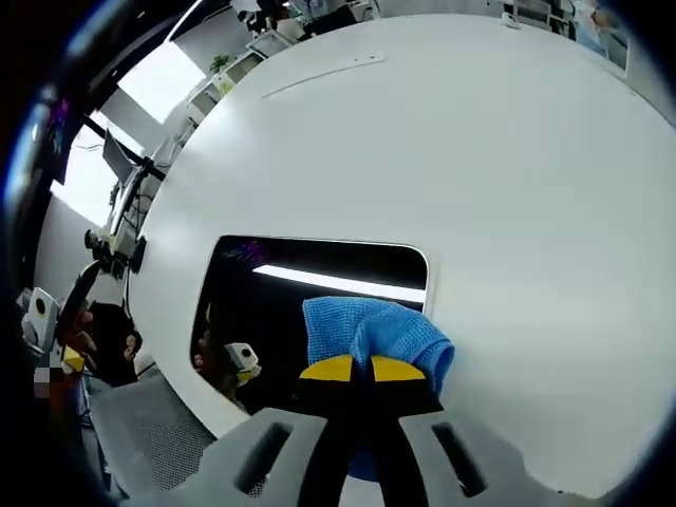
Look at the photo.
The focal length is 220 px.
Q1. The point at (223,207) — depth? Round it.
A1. 10 in

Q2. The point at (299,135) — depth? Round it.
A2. 10 in

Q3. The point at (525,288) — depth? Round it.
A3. 4 in

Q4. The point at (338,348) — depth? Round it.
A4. 4 in

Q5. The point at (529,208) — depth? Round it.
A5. 5 in

